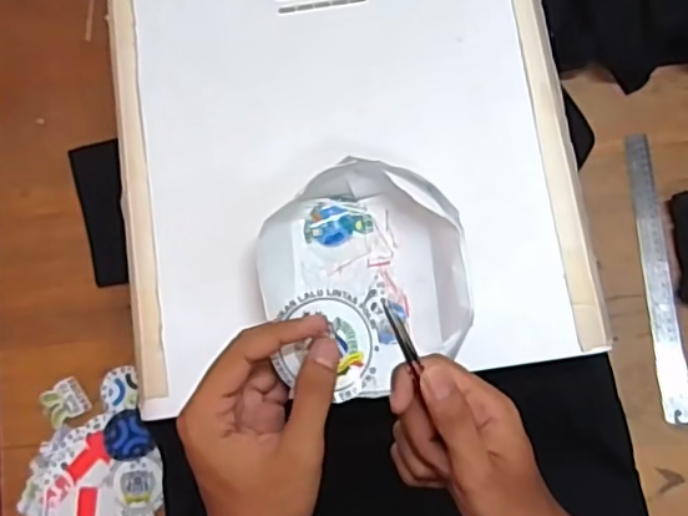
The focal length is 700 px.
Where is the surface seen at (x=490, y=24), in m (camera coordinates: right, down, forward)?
(0.135, -0.212, 0.649)

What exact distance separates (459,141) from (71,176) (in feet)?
1.49

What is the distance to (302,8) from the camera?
0.67 metres

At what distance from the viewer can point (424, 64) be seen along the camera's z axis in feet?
2.12

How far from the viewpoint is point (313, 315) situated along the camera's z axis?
379 mm

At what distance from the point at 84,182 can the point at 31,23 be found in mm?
232

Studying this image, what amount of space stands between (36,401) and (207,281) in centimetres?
27.9

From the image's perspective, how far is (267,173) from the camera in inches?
25.27

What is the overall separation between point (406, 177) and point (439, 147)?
2.63 inches

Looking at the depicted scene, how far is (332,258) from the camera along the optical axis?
1.970 feet

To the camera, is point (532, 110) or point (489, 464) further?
point (532, 110)

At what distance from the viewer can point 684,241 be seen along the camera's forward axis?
0.75 metres

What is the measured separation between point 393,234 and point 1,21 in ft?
2.00

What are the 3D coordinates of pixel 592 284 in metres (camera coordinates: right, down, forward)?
(0.214, 0.024, 0.587)

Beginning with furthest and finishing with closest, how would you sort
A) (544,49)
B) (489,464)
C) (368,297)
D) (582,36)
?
1. (582,36)
2. (544,49)
3. (368,297)
4. (489,464)

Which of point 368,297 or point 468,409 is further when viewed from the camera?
point 368,297

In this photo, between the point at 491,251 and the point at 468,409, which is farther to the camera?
the point at 491,251

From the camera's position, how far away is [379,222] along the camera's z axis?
60.4cm

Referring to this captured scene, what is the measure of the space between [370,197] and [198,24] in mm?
238

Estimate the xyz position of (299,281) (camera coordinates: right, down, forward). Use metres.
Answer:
(-0.036, 0.021, 0.596)

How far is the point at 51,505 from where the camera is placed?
704 millimetres

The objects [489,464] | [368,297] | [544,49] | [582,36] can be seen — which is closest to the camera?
[489,464]

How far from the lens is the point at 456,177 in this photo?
61.5cm
